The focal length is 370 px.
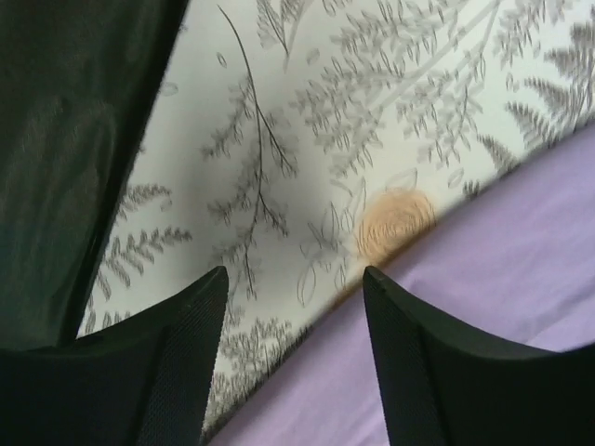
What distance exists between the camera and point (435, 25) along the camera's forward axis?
14.2 cm

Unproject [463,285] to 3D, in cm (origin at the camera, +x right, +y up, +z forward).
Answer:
(8.5, -3.0, 18.7)

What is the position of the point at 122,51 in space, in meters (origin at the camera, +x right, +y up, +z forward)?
(-0.060, 0.060, 0.123)

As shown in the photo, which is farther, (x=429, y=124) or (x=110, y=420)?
(x=429, y=124)

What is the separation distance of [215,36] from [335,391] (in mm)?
174

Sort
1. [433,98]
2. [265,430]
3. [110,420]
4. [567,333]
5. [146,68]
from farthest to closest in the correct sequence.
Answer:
[567,333], [265,430], [433,98], [146,68], [110,420]

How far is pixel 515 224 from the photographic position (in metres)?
0.182

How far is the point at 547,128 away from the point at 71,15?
0.197 m

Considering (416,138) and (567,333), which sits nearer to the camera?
(416,138)

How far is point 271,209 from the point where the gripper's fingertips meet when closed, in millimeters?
28

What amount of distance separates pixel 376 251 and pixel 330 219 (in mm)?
28

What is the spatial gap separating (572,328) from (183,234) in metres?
0.228

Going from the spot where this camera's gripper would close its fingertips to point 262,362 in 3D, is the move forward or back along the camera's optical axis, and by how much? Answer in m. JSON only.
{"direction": "forward", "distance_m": 0.027}

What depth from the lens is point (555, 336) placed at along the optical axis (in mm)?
215

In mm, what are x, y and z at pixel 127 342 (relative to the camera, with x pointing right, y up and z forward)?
(-34, -23, 73)

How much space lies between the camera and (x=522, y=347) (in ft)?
0.235

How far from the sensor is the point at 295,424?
19.4 cm

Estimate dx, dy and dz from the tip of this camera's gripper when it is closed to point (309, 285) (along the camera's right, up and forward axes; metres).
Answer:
(0.007, -0.008, 0.019)

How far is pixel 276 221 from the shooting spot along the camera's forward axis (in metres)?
0.155

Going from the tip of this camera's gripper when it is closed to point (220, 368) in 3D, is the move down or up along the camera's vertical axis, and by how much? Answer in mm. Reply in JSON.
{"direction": "down", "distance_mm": 48}

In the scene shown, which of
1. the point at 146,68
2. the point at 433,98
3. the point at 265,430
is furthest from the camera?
the point at 265,430

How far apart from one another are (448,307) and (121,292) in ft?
0.517

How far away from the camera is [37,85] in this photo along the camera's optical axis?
121 millimetres

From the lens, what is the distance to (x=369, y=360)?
0.624ft

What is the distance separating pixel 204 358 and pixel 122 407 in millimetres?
54

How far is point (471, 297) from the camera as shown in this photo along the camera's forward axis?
0.191 metres

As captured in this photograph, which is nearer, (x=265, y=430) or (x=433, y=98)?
(x=433, y=98)
